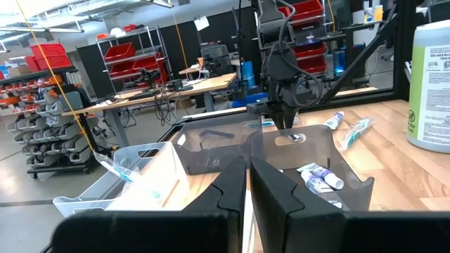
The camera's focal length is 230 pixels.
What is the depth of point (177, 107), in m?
3.675
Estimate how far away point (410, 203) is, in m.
0.311
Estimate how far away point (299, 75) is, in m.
0.469
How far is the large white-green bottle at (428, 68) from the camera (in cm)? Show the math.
Actual span ≈ 21.2 cm
Endpoints: (428, 24), (428, 149)
Span in pixels = 149 - 24 = 125 px
Distance = focal length · actual span / span in pixels = 230 · 21.2 / 125 = 39.0 cm
